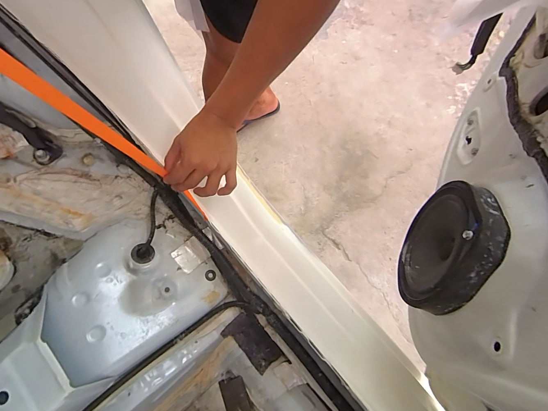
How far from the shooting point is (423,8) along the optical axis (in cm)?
121.2

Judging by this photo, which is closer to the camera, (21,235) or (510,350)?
(510,350)

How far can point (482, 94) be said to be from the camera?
49.4 cm

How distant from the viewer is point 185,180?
417mm

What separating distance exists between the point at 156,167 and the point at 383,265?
750 millimetres

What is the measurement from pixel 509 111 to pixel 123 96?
54.3 cm

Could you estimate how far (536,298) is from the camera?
0.784ft

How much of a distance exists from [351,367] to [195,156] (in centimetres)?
41.9

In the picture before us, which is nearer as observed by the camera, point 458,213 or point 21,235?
point 458,213

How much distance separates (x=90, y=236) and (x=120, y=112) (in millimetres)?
219

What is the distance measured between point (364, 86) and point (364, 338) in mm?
938

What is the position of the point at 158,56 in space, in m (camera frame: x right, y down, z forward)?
(-0.184, -0.237, 0.451)

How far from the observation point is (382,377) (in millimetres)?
471

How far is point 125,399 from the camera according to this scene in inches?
17.04

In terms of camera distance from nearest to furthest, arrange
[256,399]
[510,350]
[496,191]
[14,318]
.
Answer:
1. [510,350]
2. [496,191]
3. [14,318]
4. [256,399]

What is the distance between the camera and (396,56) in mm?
1132

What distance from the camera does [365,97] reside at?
42.69 inches

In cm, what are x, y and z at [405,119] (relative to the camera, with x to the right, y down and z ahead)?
(48.9, -31.9, 105.3)

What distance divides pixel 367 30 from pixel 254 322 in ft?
3.705

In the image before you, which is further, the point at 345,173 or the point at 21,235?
the point at 345,173

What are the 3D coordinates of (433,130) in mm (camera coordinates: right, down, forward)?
(574, -270, 1022)

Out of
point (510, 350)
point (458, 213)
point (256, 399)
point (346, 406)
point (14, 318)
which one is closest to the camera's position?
point (510, 350)

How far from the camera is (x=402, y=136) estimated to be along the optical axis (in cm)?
103.5
